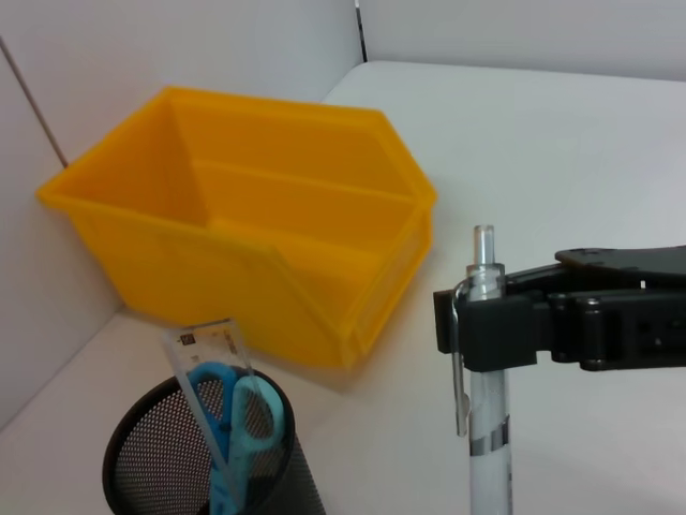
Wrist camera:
For the log: distance between the surface at <259, 83> and the surface at <36, 123>? Answer: Approximately 23.5 centimeters
how far is it the surface at <191, 464> to the blue-handled scissors seen at <241, 414> Answer: Approximately 6.3 centimeters
Of the surface at <352, 412> and the blue-handled scissors seen at <241, 414>, is the latter farther from the camera? Yes or no? Answer: No
what is distance of the surface at <191, 464> to the camera Answer: Approximately 33.1 centimeters
Tell me if the surface at <259, 83> is beyond 100 centimeters from the camera. Yes or no? Answer: No
